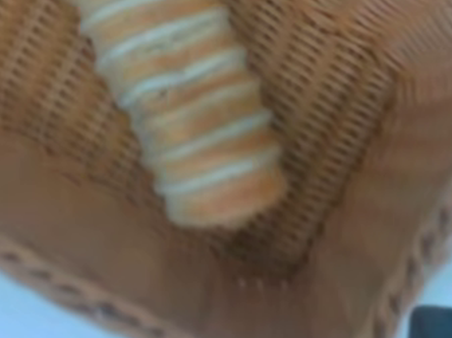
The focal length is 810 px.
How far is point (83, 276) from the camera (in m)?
0.320
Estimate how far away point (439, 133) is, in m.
0.346
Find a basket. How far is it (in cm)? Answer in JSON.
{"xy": [403, 48], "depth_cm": 38.3}
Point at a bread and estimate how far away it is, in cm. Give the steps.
Location: (176, 73)
Edge pixels: (114, 96), (237, 44)
Apparent size = sqrt((237 - 114)^2 + (96 - 44)^2) = 134 px
Actual size: about 5.9 cm
Distance = focal length * actual size / apparent size = 810 * 5.9 / 134 = 35.7 cm
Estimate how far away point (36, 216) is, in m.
0.339
